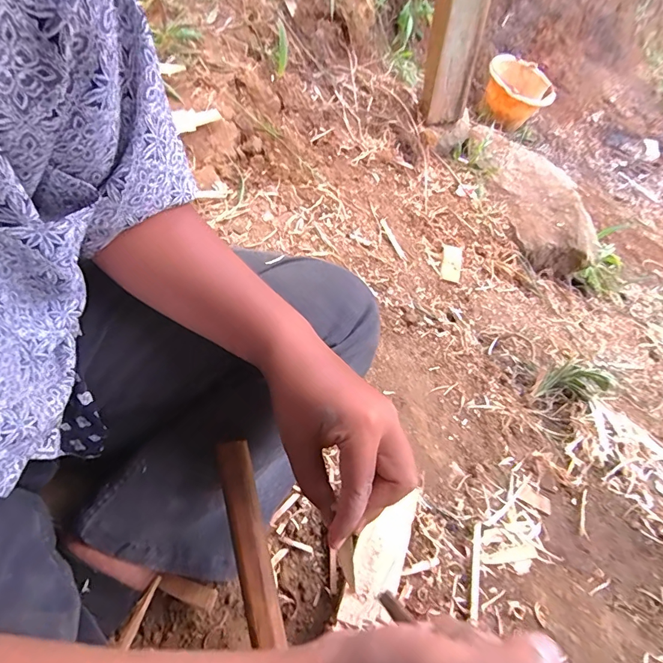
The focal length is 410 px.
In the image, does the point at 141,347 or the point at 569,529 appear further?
the point at 569,529

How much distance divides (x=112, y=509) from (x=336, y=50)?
108.4 centimetres

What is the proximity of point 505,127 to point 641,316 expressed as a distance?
0.993 meters

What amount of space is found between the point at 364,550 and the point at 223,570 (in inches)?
5.32

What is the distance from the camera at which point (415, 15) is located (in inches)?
60.77

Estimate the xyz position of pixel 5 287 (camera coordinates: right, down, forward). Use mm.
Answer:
(-203, -27, 256)

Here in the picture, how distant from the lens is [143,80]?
271mm

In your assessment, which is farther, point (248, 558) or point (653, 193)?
point (653, 193)

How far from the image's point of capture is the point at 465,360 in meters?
0.641

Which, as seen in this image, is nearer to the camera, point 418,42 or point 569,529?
point 569,529

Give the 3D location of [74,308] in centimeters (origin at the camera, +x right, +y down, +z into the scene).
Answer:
(-20.4, -1.8, 32.5)

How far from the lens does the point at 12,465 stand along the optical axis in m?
0.267

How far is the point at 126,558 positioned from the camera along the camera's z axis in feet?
1.139

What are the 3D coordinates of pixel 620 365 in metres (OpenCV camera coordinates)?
(0.569, 0.067, 0.809)

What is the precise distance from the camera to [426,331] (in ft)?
2.155

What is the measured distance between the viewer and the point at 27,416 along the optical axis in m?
0.265

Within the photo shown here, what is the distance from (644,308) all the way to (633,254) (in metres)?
0.380

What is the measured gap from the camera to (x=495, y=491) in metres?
0.534

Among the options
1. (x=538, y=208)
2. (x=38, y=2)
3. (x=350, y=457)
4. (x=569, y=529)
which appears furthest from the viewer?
(x=538, y=208)

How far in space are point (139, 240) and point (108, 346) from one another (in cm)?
9.8

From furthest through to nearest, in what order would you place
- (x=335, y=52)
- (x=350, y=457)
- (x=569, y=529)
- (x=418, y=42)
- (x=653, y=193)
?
(x=653, y=193) → (x=418, y=42) → (x=335, y=52) → (x=569, y=529) → (x=350, y=457)

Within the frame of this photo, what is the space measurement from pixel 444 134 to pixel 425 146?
0.118 metres

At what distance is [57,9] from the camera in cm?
18.4
